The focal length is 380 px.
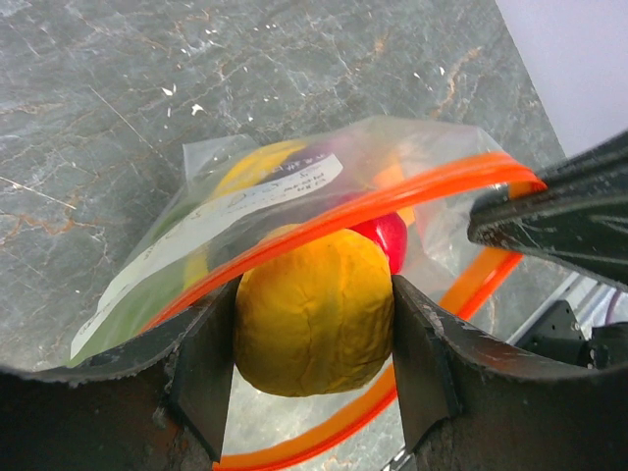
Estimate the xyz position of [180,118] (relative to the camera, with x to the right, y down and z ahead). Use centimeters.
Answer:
(-11.3, -9.4, 30.8)

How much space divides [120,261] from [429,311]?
23.7 centimetres

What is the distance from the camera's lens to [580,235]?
121mm

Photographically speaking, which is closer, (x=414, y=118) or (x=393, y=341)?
(x=393, y=341)

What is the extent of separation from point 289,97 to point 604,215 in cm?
30.0

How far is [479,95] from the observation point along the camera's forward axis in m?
0.50

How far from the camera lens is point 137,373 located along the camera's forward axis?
0.205 feet

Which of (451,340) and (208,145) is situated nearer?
(451,340)

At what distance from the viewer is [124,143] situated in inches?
11.19

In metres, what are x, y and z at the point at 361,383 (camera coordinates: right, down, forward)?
(0.013, 0.046, 0.119)

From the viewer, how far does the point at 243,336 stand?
0.12 m

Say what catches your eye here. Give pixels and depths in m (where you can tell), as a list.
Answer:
- zip-top bag (245, 191)
- table (147, 78): 0.301 m

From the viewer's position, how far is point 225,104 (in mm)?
328

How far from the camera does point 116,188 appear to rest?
0.28m

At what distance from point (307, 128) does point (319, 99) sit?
0.117 feet

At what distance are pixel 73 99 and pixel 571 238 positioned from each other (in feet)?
1.04

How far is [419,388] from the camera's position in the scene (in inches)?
3.89

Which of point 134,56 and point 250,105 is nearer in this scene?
point 134,56
